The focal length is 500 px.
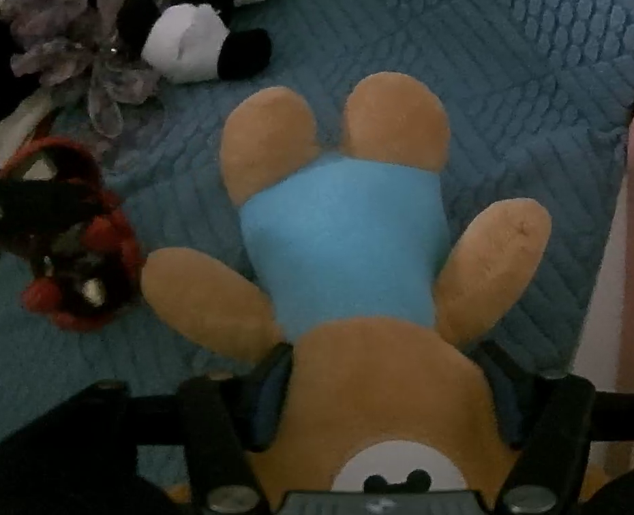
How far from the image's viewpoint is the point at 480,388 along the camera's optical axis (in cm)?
10.2

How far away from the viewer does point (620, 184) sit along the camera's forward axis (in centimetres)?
21.1

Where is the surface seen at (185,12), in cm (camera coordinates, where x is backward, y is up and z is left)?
(-25.7, 13.6, 7.8)

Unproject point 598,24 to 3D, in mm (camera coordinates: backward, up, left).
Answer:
(-183, 104, -121)

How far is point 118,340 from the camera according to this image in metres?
0.229

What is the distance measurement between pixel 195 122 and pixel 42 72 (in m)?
0.108

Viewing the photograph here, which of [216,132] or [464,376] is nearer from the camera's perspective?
[464,376]

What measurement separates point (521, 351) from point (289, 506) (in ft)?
0.542

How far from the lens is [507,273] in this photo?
0.425 ft

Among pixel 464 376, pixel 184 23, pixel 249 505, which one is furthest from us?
pixel 184 23

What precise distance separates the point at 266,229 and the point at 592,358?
144mm

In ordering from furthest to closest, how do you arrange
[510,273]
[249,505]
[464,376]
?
[510,273], [464,376], [249,505]

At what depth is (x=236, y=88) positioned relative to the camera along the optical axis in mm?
284

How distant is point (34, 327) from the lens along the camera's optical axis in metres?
0.244

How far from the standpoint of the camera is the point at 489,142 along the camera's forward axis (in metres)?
0.234

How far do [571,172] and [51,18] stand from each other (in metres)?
0.307

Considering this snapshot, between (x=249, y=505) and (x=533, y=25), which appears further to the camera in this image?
(x=533, y=25)

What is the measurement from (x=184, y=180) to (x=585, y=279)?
20.5cm

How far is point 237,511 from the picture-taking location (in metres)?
0.058

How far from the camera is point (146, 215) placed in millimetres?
259

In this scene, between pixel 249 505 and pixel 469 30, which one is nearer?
pixel 249 505

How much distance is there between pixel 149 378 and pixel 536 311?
174 mm

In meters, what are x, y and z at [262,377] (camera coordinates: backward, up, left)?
(-0.104, -0.025, 0.012)
